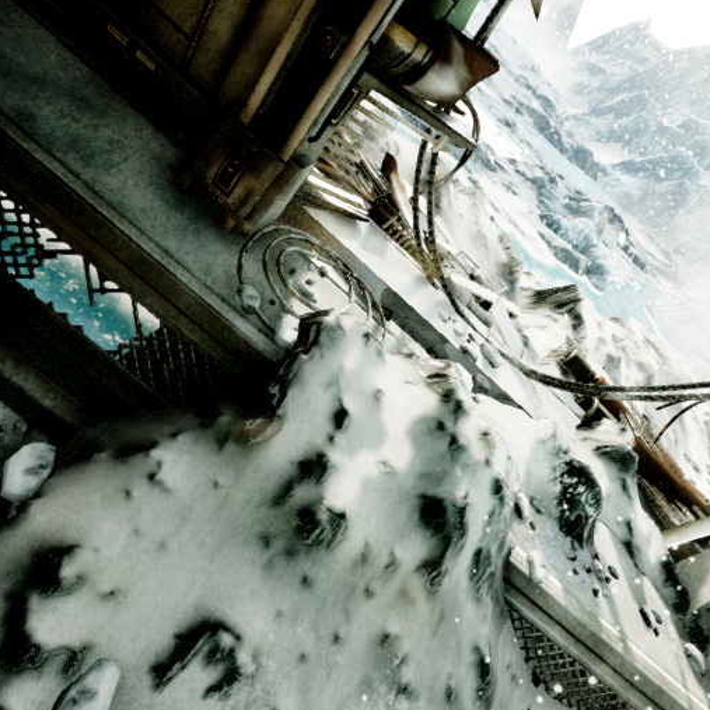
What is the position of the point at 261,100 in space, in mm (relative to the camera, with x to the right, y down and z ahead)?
(-437, -1187, 2038)

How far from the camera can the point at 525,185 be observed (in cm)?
1421

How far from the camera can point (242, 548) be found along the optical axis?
5.30 feet

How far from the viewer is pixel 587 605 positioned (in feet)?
7.75

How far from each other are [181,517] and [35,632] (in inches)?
18.3

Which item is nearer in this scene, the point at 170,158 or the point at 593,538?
the point at 170,158

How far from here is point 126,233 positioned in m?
1.84

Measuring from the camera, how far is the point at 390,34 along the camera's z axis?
2096mm

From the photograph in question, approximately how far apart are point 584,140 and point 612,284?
4031 cm

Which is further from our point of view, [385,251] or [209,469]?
[385,251]

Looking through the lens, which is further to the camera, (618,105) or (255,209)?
(618,105)

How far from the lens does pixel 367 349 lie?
6.99ft

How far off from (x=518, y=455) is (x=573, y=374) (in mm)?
2207

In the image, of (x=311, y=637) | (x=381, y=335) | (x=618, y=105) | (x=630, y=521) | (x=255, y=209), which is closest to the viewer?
(x=311, y=637)

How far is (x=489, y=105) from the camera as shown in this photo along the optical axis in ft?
66.0

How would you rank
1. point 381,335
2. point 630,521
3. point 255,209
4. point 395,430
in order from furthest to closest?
point 630,521 → point 381,335 → point 255,209 → point 395,430

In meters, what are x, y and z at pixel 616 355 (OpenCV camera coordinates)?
(3.26, -0.01, 5.60)

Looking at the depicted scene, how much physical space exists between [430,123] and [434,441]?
182 cm

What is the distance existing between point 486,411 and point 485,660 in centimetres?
127

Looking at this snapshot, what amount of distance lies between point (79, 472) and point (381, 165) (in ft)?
12.2

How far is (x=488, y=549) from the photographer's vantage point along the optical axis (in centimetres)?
198

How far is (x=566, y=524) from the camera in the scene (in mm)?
2599

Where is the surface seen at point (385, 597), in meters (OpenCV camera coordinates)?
(0.12, 0.94, 1.78)
